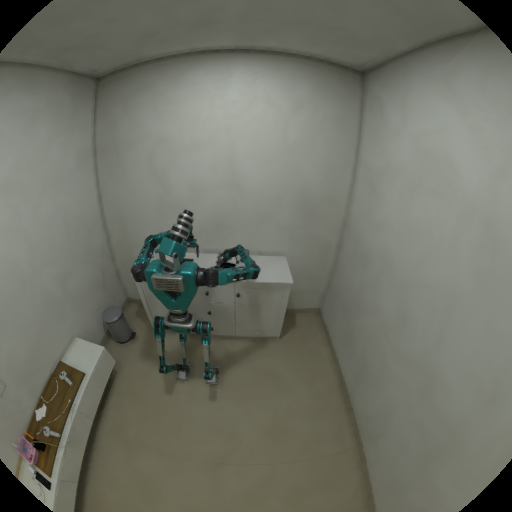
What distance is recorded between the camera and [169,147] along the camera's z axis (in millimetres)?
1367

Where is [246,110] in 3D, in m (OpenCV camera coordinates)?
(-0.075, -1.141, 1.252)

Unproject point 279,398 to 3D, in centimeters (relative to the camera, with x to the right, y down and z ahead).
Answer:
(20.3, 122.9, 138.3)

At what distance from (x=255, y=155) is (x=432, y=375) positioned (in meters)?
1.89

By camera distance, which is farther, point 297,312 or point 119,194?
point 297,312

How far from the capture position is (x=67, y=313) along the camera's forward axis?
109.9 centimetres

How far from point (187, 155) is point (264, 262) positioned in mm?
1161

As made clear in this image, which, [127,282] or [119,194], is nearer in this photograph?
[119,194]

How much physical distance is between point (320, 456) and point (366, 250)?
1.70m

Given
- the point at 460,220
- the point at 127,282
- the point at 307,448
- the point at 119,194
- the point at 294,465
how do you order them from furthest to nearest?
the point at 127,282 → the point at 119,194 → the point at 307,448 → the point at 294,465 → the point at 460,220

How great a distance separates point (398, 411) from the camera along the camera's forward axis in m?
0.70

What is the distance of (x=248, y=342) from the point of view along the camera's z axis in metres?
1.92

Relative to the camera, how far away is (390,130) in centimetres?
94.1

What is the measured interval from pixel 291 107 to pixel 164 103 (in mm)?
1046

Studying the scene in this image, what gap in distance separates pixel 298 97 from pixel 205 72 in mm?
783

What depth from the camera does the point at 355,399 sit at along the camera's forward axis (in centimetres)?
119.3

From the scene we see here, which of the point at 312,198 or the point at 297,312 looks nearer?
the point at 312,198

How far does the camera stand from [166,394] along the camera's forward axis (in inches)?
51.06

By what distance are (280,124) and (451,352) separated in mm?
1838

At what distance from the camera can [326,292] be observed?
2.15 metres

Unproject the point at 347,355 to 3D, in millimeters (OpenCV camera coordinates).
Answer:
(829, 902, 1495)

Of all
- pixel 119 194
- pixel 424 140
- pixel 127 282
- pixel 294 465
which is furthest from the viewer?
pixel 127 282

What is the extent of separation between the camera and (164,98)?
113.7 centimetres
